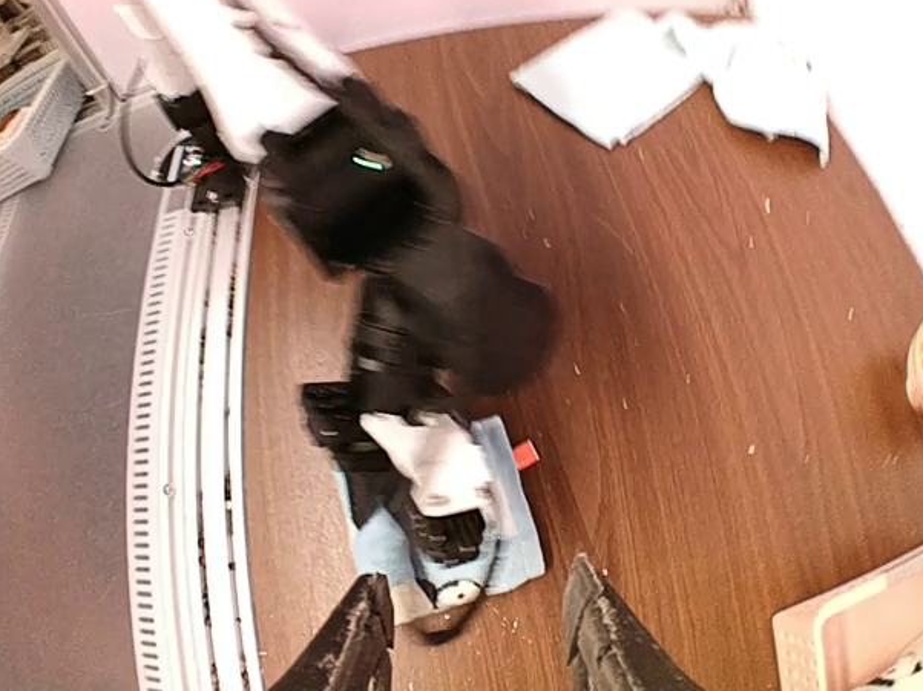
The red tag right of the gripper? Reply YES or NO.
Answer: YES.
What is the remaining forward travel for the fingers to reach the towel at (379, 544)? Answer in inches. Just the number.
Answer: 7.3
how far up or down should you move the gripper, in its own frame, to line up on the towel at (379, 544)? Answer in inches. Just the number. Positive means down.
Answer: 7.7
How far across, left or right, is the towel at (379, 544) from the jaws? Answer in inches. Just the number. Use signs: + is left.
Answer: 2.6
